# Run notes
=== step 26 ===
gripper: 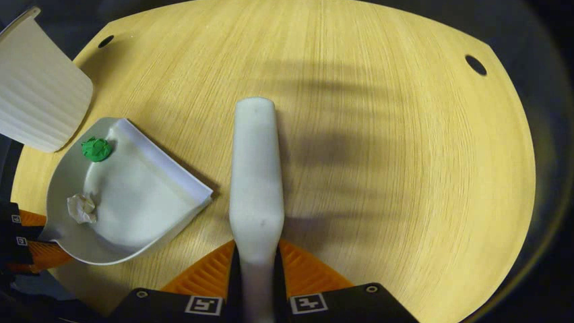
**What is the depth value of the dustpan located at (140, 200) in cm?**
The depth is 18.7 cm.

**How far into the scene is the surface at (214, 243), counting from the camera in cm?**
Roughly 17.7 cm.

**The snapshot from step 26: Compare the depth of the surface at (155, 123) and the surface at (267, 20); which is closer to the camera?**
Going with the surface at (155, 123).

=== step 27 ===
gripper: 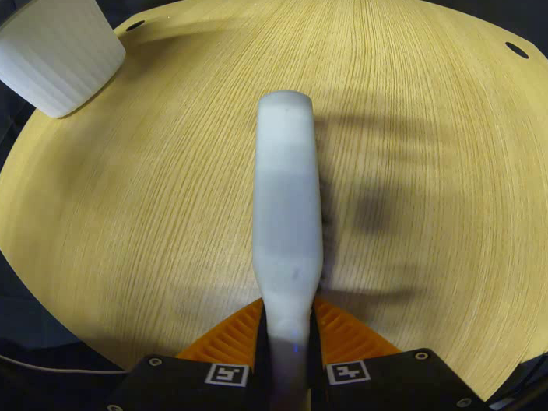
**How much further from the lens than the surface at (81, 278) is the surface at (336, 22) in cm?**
About 5.3 cm further away.

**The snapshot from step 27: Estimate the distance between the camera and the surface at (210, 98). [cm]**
Estimated at 21.5 cm.

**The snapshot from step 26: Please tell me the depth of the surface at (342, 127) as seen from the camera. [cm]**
Looks like 20.9 cm.

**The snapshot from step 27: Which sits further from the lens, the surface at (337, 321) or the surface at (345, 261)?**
The surface at (345, 261) is deeper.

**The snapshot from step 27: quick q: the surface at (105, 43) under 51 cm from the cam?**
Yes.

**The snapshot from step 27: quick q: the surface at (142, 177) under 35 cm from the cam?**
Yes.

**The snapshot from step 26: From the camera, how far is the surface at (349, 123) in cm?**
It's 21.0 cm away.

